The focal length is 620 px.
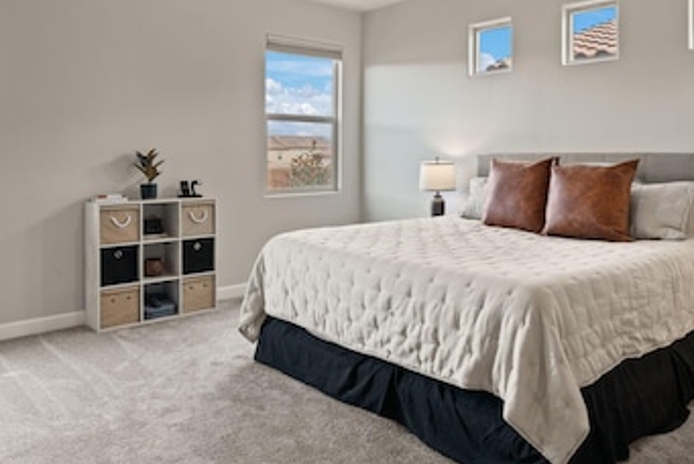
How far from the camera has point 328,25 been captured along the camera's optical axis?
5.74 m

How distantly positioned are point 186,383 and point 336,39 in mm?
3611

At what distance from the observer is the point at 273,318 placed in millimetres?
3685

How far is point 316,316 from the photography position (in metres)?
3.29

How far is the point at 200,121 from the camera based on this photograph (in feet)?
16.6

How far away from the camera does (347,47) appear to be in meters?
5.91

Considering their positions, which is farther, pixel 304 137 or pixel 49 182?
pixel 304 137

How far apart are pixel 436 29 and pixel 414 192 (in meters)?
1.49

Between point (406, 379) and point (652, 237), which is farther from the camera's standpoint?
point (652, 237)

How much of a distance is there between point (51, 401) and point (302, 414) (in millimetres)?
1261

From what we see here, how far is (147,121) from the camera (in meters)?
4.81

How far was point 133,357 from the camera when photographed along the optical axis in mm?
3929

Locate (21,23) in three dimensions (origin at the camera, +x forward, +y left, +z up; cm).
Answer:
(419, 216, 141)

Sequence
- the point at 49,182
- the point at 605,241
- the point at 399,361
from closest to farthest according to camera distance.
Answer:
the point at 399,361 < the point at 605,241 < the point at 49,182

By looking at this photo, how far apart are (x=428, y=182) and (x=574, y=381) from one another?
2938 millimetres

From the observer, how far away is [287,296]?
350 centimetres

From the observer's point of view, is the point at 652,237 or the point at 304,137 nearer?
the point at 652,237

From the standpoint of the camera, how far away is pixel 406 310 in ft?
8.98

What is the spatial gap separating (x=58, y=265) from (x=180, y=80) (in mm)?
1623

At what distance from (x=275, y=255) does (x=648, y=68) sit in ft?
8.86

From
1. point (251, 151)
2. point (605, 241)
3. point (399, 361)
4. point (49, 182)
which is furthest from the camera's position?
point (251, 151)

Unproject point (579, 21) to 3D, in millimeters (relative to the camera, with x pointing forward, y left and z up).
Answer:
(4274, -1719, 1559)

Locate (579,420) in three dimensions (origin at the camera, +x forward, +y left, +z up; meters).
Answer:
(2.20, -0.82, -0.65)
